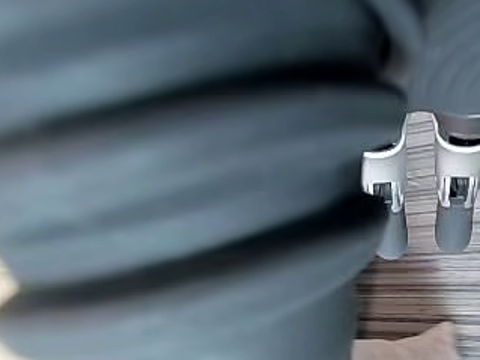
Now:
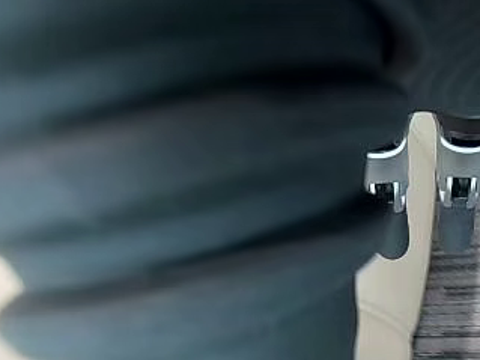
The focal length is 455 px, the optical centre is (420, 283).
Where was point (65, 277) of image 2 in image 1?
on the gripper
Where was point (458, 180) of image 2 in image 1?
on the gripper
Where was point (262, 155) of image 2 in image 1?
on the gripper
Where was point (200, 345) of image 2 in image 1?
on the gripper
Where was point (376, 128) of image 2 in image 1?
on the gripper
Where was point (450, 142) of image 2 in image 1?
on the gripper
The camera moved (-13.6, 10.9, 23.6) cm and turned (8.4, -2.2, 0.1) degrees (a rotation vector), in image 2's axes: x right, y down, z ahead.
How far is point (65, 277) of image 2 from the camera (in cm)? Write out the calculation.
Match in image 1: it moves with the camera, so can't triangulate
Depth by eye ≈ 4.9 cm
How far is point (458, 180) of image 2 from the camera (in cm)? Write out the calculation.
Match in image 1: it moves with the camera, so can't triangulate
Depth by eye ≈ 16.3 cm
